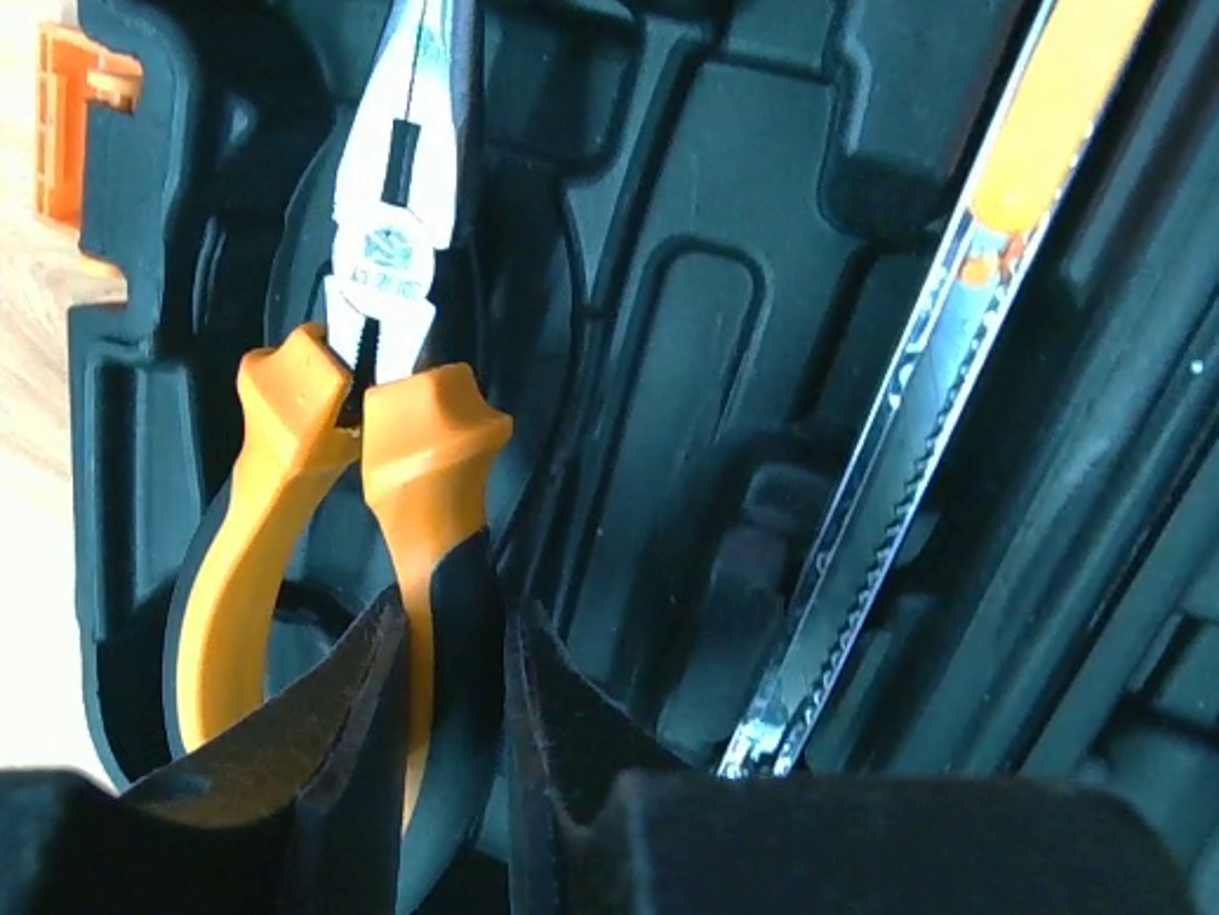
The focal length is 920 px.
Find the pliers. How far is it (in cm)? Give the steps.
Pixel: (335, 398)
Edge pixels: (245, 414), (510, 426)
Apparent size = √((510 − 245)² + (426 − 414)²) = 265 px
Real size ≈ 3.9 cm
Distance = focal length × real size / apparent size = 920 × 3.9 / 265 = 13.5 cm
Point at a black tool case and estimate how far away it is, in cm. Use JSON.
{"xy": [733, 128], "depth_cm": 12.7}
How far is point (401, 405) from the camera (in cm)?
12.5
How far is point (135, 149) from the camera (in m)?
0.133
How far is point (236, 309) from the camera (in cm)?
15.3
